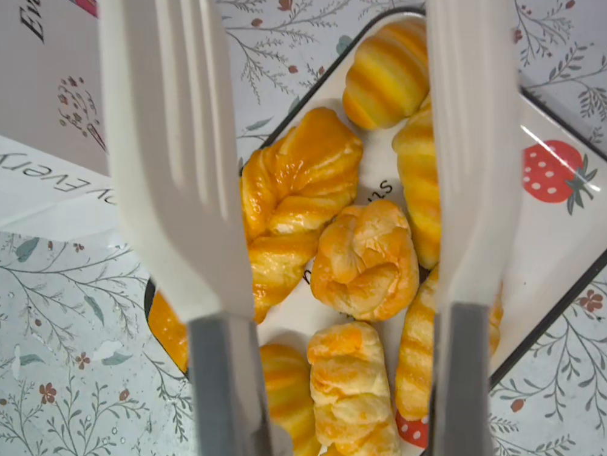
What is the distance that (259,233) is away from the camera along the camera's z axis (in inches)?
13.75

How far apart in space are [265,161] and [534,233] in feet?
0.732

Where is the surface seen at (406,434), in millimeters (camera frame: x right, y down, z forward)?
(82, 153, 306)

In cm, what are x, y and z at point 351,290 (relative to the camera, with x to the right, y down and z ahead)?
(3.6, 4.3, 29.3)

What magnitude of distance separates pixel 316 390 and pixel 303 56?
0.280 metres

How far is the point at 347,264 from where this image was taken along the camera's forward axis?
0.297 m

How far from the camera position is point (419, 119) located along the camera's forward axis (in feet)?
1.010

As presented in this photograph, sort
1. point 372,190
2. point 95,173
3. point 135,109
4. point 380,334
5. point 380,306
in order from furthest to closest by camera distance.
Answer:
point 372,190, point 380,334, point 380,306, point 95,173, point 135,109

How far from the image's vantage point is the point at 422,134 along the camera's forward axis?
29.8 cm

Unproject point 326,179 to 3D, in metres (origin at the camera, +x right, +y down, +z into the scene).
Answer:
(0.020, -0.036, 0.328)

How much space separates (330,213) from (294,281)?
6.1 centimetres

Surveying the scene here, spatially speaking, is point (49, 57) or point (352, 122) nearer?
point (49, 57)

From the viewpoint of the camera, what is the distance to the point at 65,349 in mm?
417

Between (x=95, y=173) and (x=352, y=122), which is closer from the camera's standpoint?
(x=95, y=173)

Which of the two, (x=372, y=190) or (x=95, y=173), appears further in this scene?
(x=372, y=190)

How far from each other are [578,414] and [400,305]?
155 millimetres

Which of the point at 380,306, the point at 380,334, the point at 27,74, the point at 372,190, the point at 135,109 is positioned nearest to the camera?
the point at 135,109

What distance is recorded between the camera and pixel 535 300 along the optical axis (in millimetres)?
294

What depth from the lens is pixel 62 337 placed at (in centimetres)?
42.0

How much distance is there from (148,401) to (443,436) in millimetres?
379

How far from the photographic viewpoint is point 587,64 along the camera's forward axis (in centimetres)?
31.5

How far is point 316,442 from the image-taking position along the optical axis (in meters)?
0.301

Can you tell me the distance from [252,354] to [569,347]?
0.312 meters
